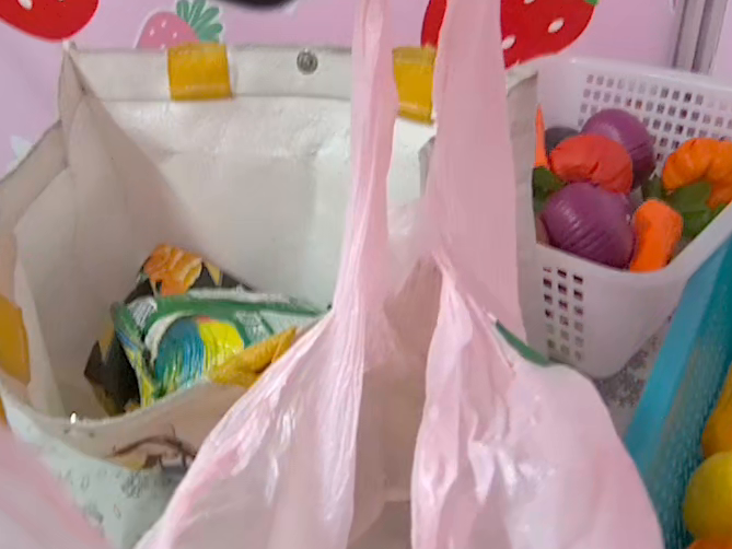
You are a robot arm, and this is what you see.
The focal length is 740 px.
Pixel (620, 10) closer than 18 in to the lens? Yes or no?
no
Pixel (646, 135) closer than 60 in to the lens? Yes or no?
yes
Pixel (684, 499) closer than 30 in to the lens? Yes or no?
yes
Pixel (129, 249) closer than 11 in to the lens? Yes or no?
no
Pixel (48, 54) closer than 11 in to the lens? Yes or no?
no
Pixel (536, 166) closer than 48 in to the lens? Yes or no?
yes
